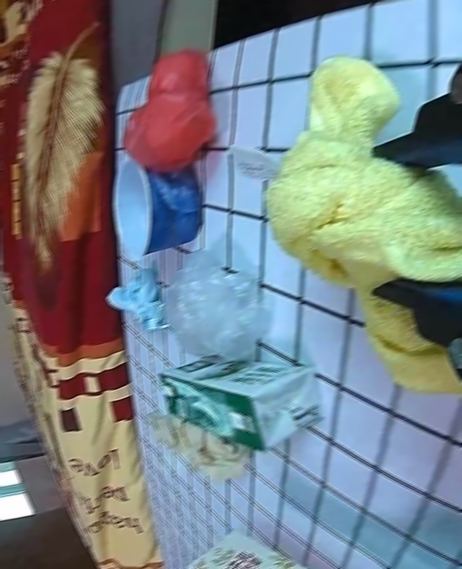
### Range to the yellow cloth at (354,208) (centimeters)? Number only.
9.4

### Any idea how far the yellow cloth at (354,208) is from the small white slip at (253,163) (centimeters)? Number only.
17.9

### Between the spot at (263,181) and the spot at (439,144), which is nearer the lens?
spot at (439,144)

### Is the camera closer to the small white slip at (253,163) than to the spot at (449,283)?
No

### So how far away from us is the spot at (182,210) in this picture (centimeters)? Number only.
31.0

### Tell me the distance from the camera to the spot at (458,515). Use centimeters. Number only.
17.2

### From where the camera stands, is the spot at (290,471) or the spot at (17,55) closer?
spot at (290,471)

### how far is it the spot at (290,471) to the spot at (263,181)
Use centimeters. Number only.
22.4

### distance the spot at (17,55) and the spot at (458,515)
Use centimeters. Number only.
110.5

